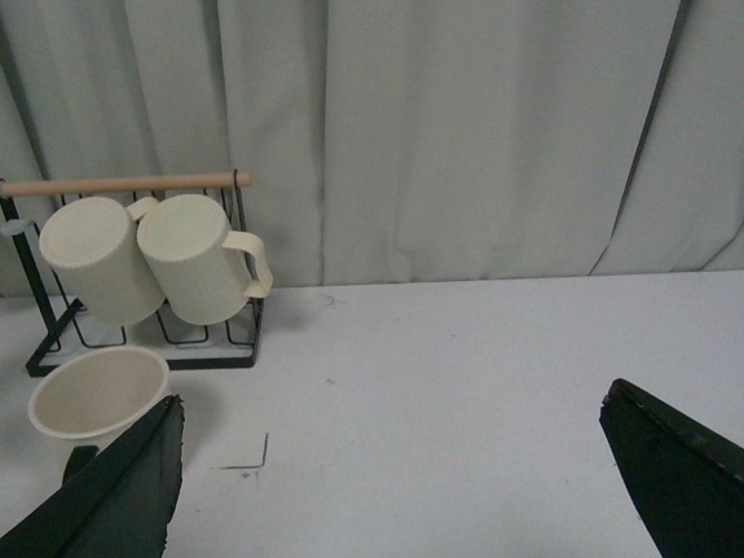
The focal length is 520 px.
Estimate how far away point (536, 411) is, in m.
0.452
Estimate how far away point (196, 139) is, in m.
0.507
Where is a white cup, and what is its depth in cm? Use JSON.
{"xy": [190, 245], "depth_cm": 41.3}
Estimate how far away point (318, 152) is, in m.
0.525
